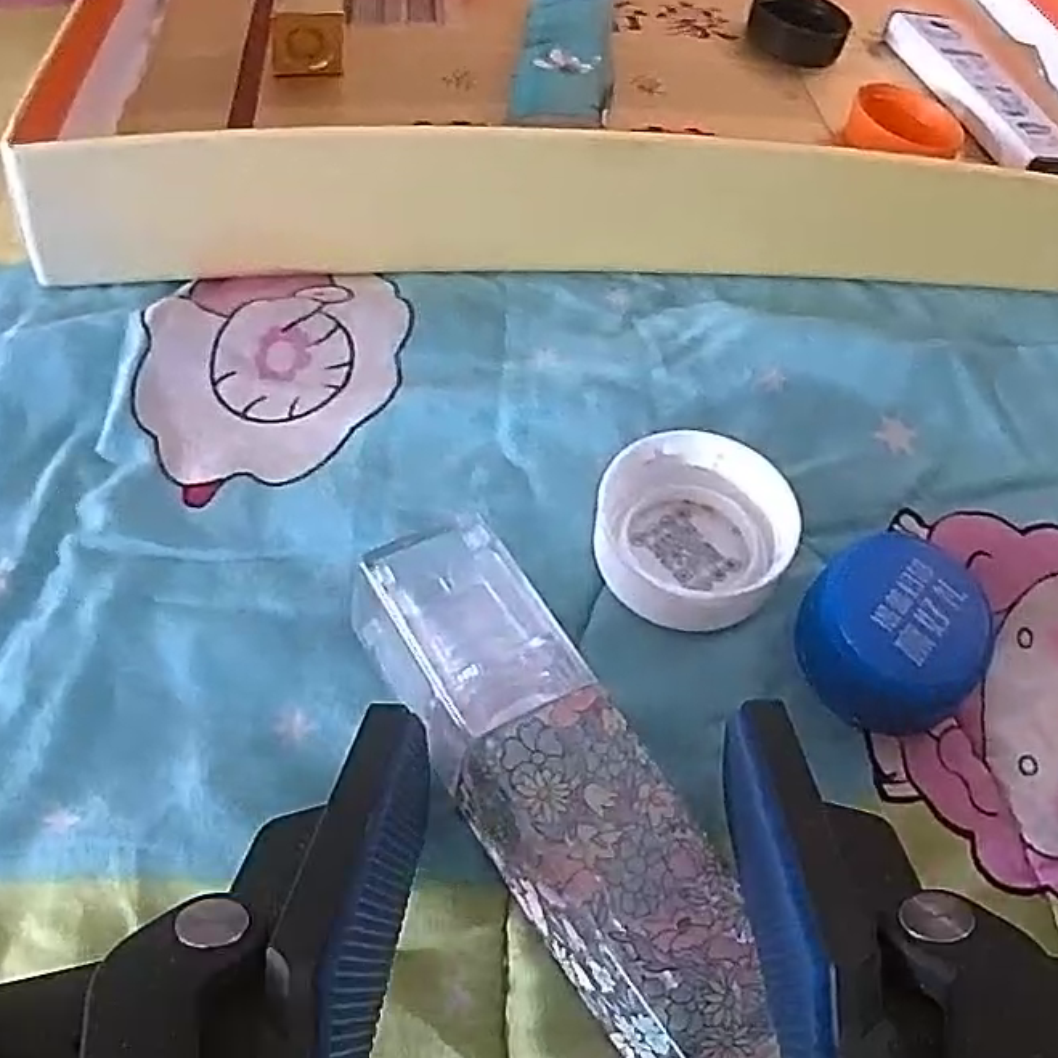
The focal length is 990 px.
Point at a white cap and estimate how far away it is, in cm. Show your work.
Pixel: (694, 530)
Edge pixels: (596, 515), (797, 548)
Apparent size = √((797 − 596)² + (548 − 515)²) = 204 px
Real size ≈ 3.1 cm
Distance = focal length × real size ÷ apparent size = 990 × 3.1 ÷ 204 = 15.0 cm
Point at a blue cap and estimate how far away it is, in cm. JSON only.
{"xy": [890, 618], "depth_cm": 14.0}
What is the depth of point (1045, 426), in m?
0.19
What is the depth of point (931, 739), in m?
0.14
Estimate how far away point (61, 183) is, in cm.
15.5
